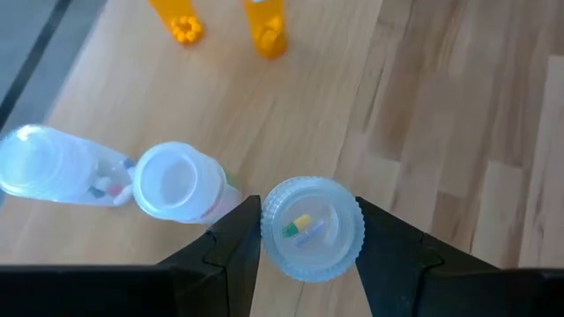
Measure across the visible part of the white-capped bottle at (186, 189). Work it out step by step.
Actual size ≈ 3.2 cm
Edge pixels: (180, 222), (194, 148)
Size in the image = √((194 - 180)² + (222 - 148)²) = 75 px
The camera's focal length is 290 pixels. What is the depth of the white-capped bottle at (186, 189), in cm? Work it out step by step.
Distance from the camera = focal length × actual size / size in the image = 290 × 3.2 / 75 = 12.4 cm
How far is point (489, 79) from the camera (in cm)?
32.8
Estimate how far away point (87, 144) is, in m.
0.141
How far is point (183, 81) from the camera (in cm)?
19.3
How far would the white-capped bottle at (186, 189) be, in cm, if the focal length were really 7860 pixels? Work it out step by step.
Distance from the camera = focal length × actual size / size in the image = 7860 × 3.2 / 75 = 335.4 cm
